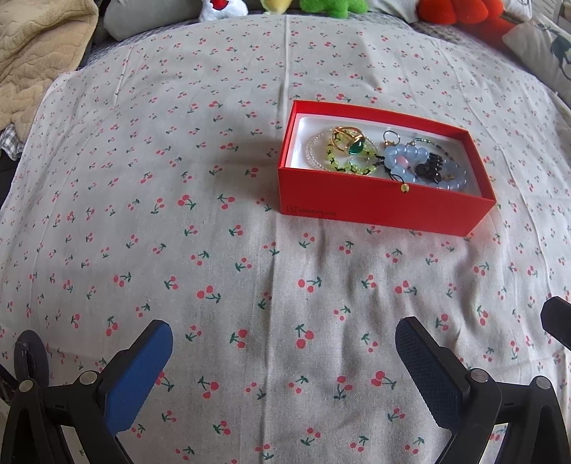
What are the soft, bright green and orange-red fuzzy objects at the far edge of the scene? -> They look like plush toys.
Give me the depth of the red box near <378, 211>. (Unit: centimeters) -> 20.2 centimeters.
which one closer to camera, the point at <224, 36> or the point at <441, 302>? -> The point at <441, 302>.
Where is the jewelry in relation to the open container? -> The jewelry is inside the open container.
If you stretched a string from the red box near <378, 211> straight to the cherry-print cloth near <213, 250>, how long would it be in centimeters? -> 13.5 centimeters.
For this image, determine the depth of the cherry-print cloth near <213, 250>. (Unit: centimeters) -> 20.5 centimeters.
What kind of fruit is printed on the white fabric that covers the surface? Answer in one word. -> Cherries
